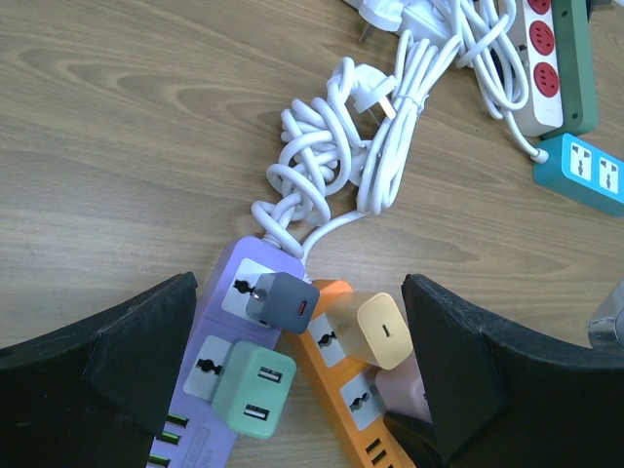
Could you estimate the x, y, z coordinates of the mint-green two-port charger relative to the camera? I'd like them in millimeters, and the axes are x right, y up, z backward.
-31, -75, -186

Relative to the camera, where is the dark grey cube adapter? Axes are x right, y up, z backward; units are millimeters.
-14, -32, -201

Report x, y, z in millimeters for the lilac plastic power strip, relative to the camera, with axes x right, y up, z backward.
-49, -29, -209

